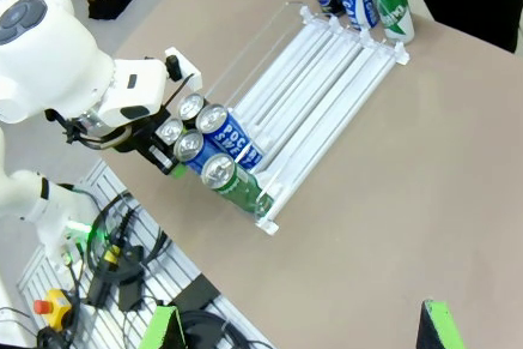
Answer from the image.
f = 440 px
the green can at (223, 176) width across (meters) ... 0.05
the green can at (223, 176) z-depth (meters) ... 0.58
